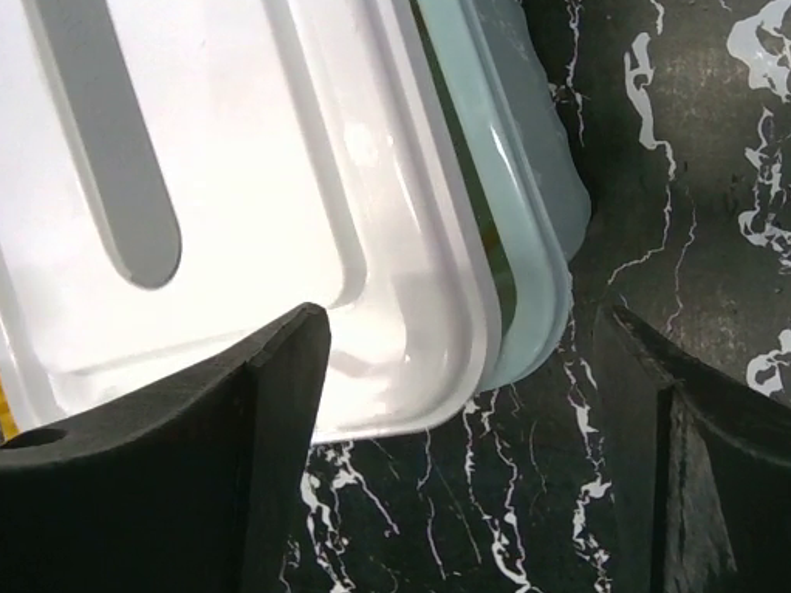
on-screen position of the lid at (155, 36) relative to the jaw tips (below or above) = Above.
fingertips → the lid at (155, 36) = 0.140 m.
